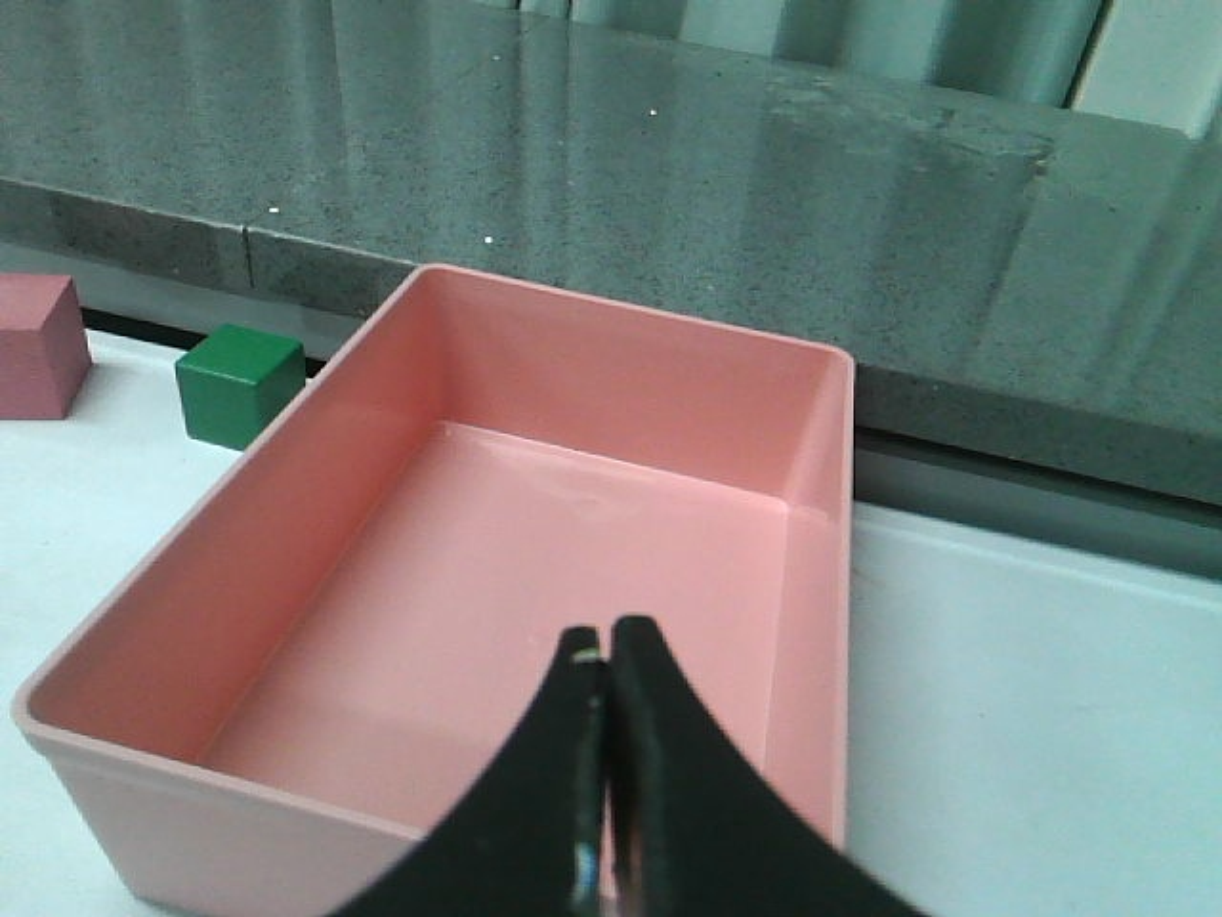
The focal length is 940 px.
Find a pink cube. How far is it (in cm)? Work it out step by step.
Position in the image: (44, 352)
Edge pixels: (45, 276), (45, 417)
Size in the image = 417 - 276 = 141 px
Real size ≈ 7.8 cm
Depth = focal length · real size / size in the image = 940 · 7.8 / 141 = 52.0 cm
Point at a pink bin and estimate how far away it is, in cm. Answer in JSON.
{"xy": [524, 459], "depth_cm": 54.8}
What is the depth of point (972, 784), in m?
0.413
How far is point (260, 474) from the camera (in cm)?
37.8
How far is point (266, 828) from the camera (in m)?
0.270
